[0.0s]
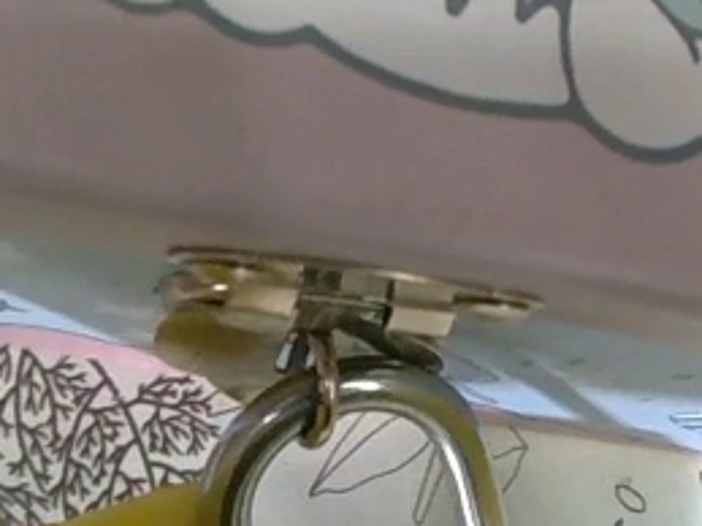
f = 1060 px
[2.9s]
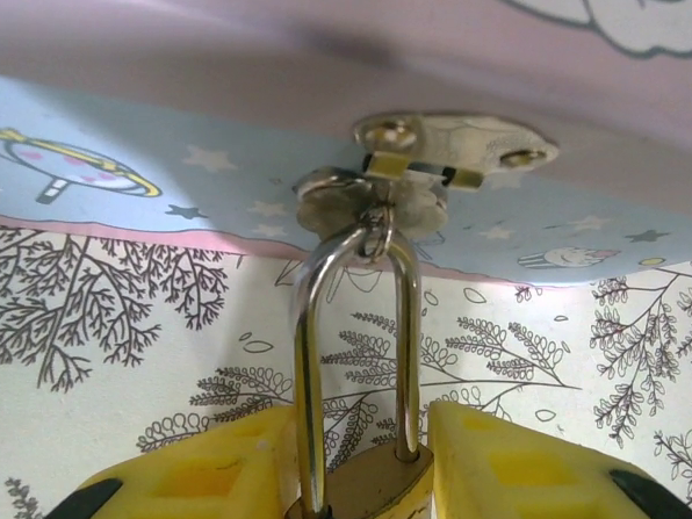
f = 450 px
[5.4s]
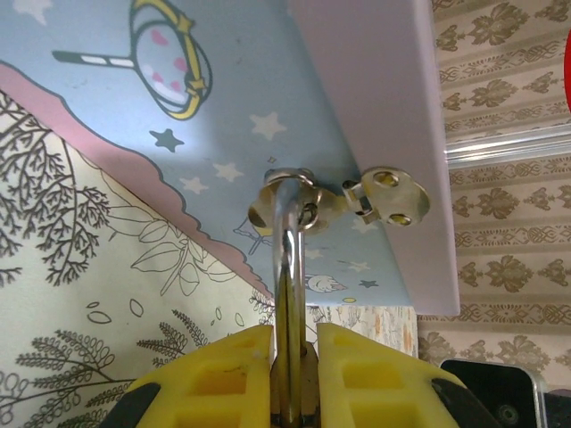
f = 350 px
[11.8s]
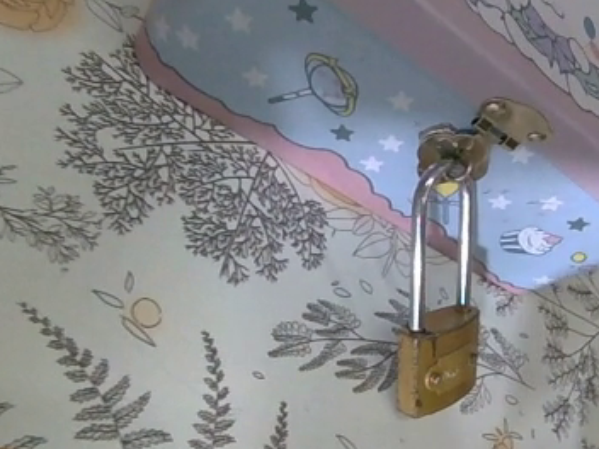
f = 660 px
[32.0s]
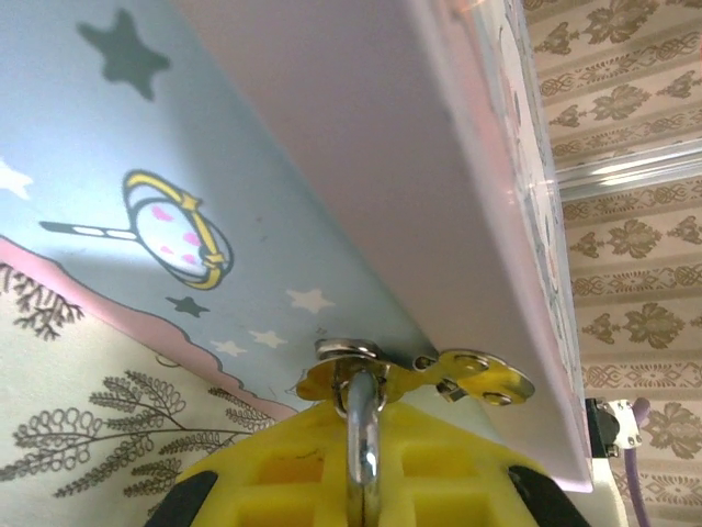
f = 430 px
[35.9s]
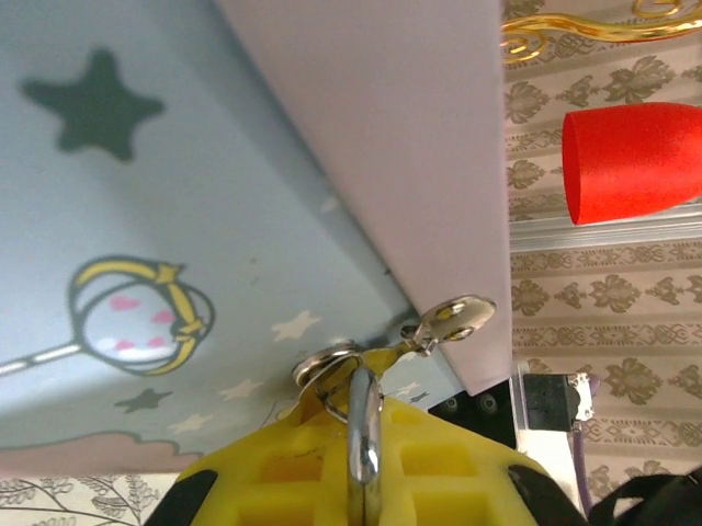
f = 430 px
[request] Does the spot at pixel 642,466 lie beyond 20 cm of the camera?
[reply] yes
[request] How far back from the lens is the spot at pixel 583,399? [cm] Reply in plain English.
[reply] In this image, the depth of the spot at pixel 583,399 is roughly 18.3 cm.
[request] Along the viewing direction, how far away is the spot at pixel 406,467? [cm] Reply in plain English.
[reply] The distance from the camera to the spot at pixel 406,467 comes out to 7.1 cm.
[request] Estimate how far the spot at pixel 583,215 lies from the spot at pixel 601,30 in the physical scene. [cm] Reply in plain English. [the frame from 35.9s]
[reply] The distance of the spot at pixel 601,30 from the spot at pixel 583,215 is about 12.0 cm.
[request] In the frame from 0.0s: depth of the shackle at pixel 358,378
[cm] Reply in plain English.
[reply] The shackle at pixel 358,378 has a depth from the camera of 8.5 cm.
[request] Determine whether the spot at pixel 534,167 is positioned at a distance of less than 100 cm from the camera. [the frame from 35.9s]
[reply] yes
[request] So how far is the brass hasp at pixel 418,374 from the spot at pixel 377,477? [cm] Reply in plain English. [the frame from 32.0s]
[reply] Going straight from the brass hasp at pixel 418,374 to the spot at pixel 377,477 covers 1.8 cm.
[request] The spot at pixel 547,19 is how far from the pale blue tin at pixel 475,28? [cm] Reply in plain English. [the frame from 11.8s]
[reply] Measured in 3D, the distance from the pale blue tin at pixel 475,28 to the spot at pixel 547,19 is 3.8 cm.
